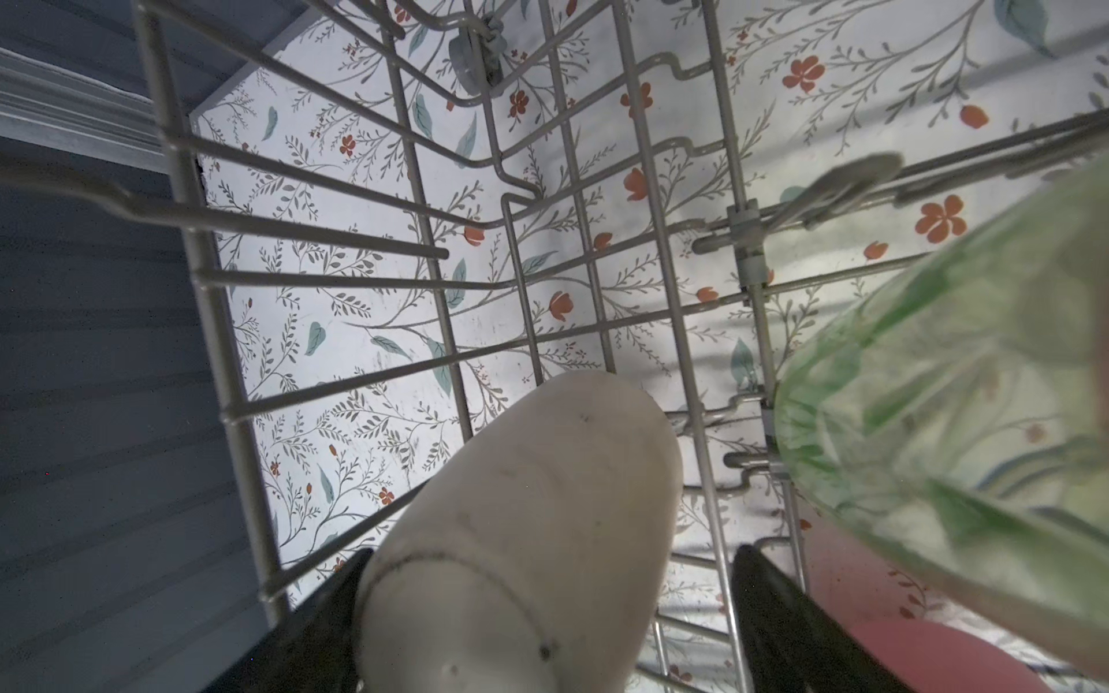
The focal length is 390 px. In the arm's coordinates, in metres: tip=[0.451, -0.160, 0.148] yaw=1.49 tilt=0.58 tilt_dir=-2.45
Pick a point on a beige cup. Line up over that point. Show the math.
Beige cup: pixel (527, 527)
Spot straight below the gripper: (551, 571)
Offset right in the image ≈ 0.003 m
Offset up in the image ≈ 0.019 m
Image right, in the arm's axes = (cos(yaw), sin(yaw)) = (cos(1.49), sin(1.49)) = (0.081, 0.997)
Image up, in the arm's axes = (-sin(yaw), cos(yaw)) = (-0.997, 0.081)
Move = offset right × image right + offset up × image up = 0.003 × (0.081, 0.997) + 0.019 × (-0.997, 0.081) = (-0.019, 0.005) m
Goal = tip + move = (0.451, -0.160) + (-0.019, 0.005) = (0.432, -0.155) m
Distance to move = √((-0.019)² + 0.005²) = 0.01965 m
Lined up before the move (within 0.02 m)? 0.01965 < 0.02, so yes
